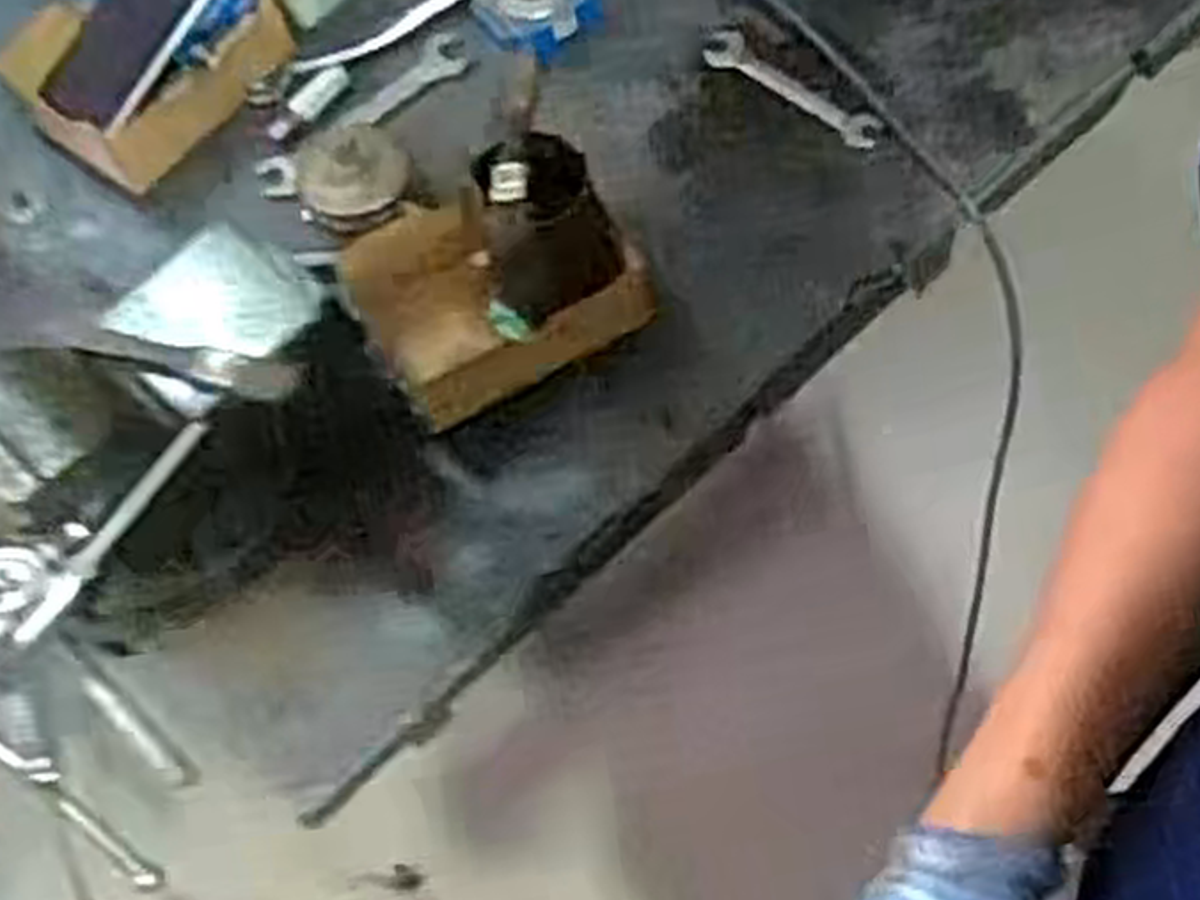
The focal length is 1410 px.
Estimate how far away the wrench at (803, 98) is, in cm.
99.0
